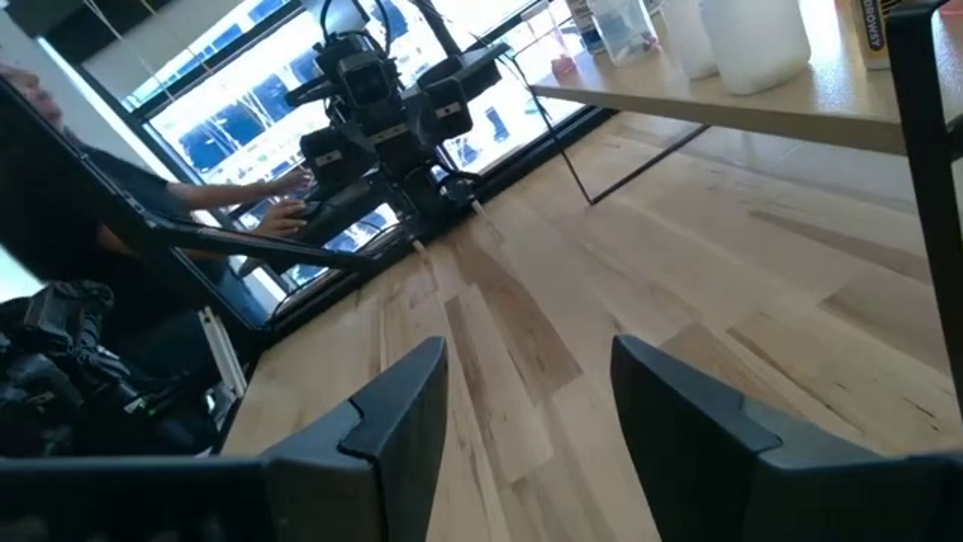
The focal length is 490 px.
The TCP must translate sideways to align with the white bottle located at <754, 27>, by 9.4 cm to the right.
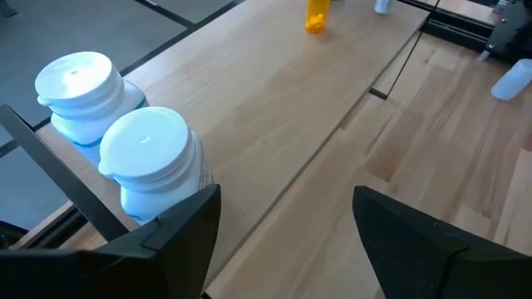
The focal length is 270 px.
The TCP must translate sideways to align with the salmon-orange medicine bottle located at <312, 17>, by 3.9 cm to the right.
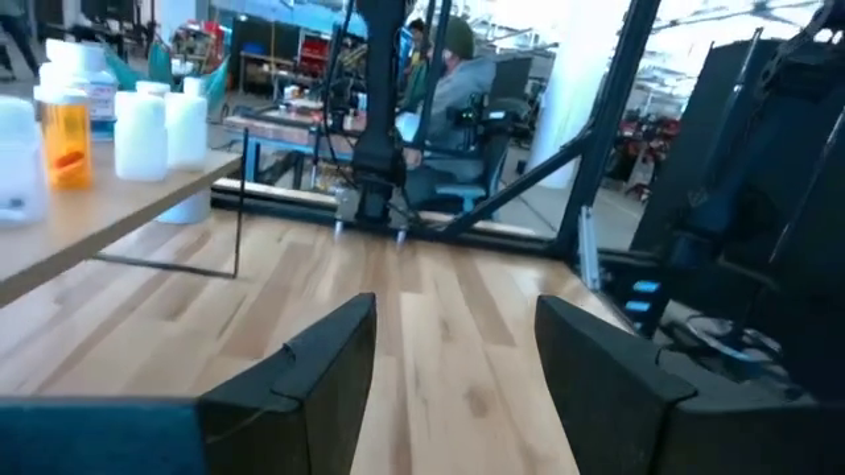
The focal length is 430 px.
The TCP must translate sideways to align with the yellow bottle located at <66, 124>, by 23.9 cm to the left.
